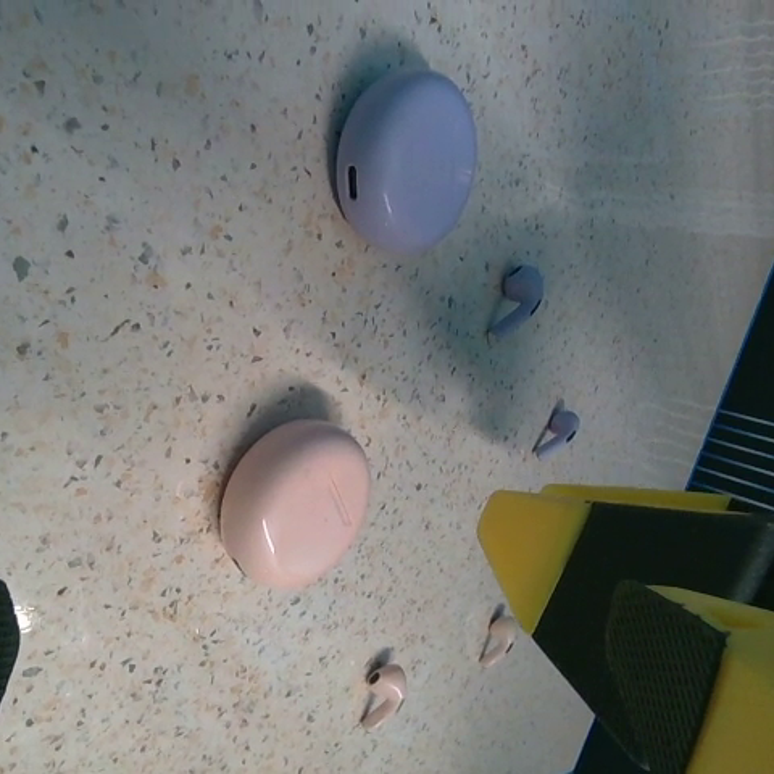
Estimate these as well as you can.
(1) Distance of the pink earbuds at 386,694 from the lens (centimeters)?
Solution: Somewhere near 26.3 centimeters.
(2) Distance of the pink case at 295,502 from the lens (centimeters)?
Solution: Somewhere near 16.7 centimeters.
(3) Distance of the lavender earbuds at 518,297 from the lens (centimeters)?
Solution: Somewhere near 25.5 centimeters.
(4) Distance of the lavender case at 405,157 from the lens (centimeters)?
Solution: Somewhere near 16.0 centimeters.
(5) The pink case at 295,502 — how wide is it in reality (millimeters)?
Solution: Looks like 47 millimeters.
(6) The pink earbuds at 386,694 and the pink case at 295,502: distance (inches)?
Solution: I get 5.6 inches.
